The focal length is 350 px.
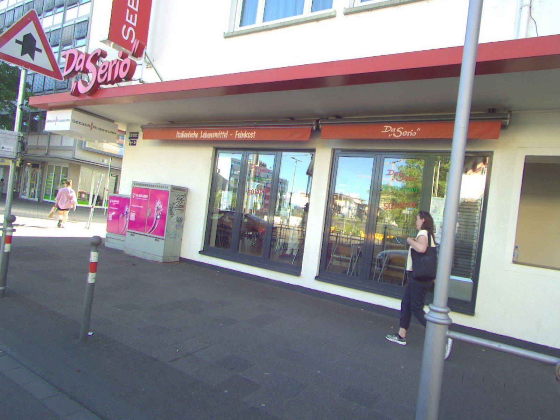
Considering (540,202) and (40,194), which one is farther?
(40,194)

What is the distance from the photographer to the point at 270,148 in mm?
7203

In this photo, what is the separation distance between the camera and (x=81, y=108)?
8877mm

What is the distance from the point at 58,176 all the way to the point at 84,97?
23.9 m

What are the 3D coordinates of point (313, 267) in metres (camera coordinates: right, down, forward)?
(0.64, 1.05, 6.45)

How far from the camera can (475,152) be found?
5.15 m

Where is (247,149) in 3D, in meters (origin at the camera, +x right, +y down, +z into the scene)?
(-0.70, -1.25, 7.60)

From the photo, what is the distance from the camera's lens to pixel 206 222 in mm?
8099

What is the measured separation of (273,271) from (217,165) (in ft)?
9.24

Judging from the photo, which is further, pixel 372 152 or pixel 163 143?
pixel 163 143

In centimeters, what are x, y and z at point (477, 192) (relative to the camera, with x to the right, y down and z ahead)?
(309, -27, 525)

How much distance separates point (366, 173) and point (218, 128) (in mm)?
9501

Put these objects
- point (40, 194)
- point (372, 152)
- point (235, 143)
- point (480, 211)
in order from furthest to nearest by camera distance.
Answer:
1. point (40, 194)
2. point (235, 143)
3. point (372, 152)
4. point (480, 211)

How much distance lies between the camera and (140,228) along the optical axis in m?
8.46

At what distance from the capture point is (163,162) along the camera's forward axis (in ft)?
29.4

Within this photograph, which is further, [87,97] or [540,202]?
[87,97]

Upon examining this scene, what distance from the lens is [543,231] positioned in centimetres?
617

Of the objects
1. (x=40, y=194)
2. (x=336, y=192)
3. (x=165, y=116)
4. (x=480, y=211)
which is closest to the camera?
(x=480, y=211)

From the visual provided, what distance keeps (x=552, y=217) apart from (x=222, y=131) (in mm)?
6617

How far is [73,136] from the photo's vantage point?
947 centimetres

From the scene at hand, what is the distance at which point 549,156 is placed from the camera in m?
4.58

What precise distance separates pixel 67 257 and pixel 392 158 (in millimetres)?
6879

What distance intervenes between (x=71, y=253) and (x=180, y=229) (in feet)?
7.80
